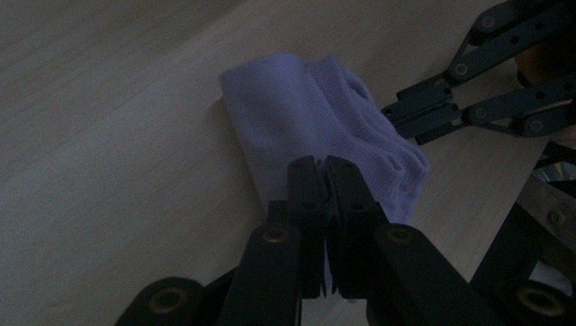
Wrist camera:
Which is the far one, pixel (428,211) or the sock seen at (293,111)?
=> Pixel (428,211)
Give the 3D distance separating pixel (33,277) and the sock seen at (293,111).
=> 10.8 cm
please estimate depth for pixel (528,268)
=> 30.5 cm
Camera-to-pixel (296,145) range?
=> 11.3 cm
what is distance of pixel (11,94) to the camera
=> 11.7 cm
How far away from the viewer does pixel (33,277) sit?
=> 11.3 cm
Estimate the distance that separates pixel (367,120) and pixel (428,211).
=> 9.0 cm
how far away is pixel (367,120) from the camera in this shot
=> 12.8 cm
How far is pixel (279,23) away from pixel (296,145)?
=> 8.4 cm
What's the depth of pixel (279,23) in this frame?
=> 16.5 cm
